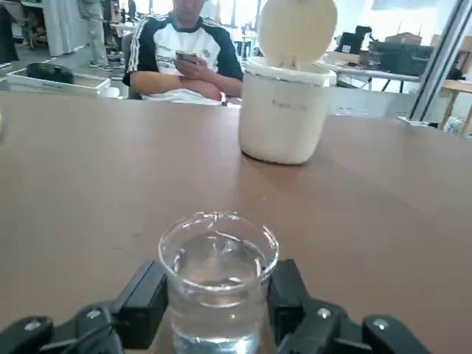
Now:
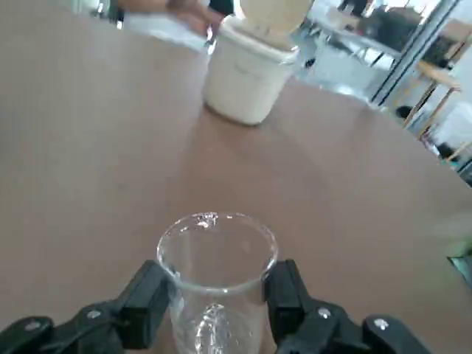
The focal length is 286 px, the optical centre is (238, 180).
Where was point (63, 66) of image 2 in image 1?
[90, 144]
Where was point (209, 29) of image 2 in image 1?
[222, 93]
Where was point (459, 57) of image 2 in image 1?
[467, 67]
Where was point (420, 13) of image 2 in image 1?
[419, 35]
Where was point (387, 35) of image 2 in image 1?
[391, 63]
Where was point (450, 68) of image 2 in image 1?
[464, 77]
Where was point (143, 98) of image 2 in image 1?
[177, 159]
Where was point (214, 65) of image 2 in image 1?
[248, 107]
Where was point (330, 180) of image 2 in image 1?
[416, 206]
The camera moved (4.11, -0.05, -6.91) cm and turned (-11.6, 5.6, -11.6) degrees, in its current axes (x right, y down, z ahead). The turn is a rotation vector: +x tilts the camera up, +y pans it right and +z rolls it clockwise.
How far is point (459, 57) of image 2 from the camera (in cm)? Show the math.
In image 1: (467, 67)
Lens distortion: small
With the camera's turn undone = (467, 67) rotated by (11.6, -5.6, 11.6) degrees = (465, 54)
Disparity in x = 465 - 459 = 6 px, too small to triangulate
Estimated depth: about 329.9 cm
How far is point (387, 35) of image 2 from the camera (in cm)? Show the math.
In image 1: (391, 63)
Lens distortion: small
With the camera's turn undone = (391, 63) rotated by (11.6, -5.6, 11.6) degrees = (396, 31)
Disparity in x = 396 - 387 = 9 px, too small to triangulate
Estimated depth: about 235.4 cm
